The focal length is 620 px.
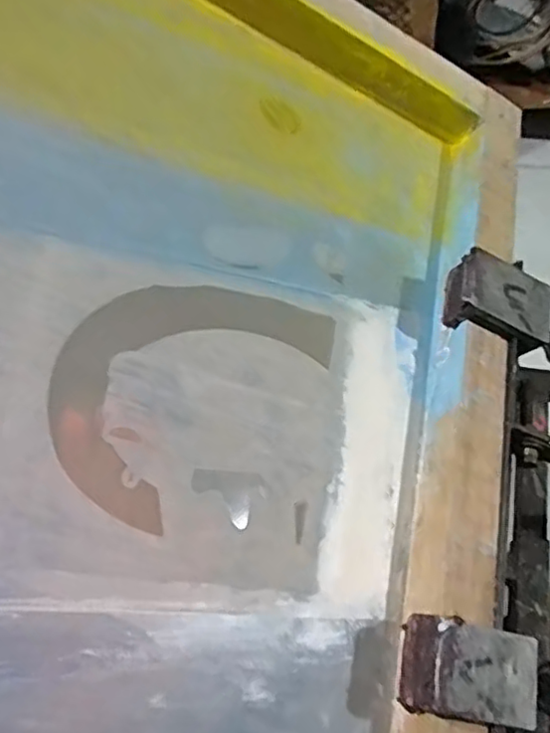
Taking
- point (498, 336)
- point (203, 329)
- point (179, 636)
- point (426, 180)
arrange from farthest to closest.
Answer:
point (426, 180) → point (498, 336) → point (203, 329) → point (179, 636)

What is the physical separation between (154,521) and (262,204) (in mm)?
247

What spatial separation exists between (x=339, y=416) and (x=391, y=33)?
34.2 cm

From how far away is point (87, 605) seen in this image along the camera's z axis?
31.5cm

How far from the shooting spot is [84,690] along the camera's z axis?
30.0 centimetres

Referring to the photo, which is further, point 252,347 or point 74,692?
point 252,347

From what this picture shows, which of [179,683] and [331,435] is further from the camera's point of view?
[331,435]

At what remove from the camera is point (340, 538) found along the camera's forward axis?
0.39 metres

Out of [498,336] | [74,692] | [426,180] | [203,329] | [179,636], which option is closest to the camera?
[74,692]

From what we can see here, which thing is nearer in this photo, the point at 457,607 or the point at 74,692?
the point at 74,692

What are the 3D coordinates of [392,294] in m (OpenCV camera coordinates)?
(0.091, -0.055, 0.484)

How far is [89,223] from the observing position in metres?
0.40

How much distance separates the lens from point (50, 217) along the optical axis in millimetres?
385

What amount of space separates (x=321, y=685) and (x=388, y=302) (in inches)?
10.84

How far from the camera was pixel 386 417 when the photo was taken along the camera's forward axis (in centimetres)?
44.0

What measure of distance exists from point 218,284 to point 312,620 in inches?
8.83

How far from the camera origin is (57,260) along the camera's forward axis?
37.7 centimetres

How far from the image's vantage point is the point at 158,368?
379mm

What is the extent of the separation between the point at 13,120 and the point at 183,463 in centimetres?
24.6

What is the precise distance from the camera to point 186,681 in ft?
1.06

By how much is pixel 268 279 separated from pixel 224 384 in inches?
3.59

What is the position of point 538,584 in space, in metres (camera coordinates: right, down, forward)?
(0.236, 0.195, 0.539)

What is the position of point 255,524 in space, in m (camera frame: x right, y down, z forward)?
(-0.012, 0.096, 0.371)
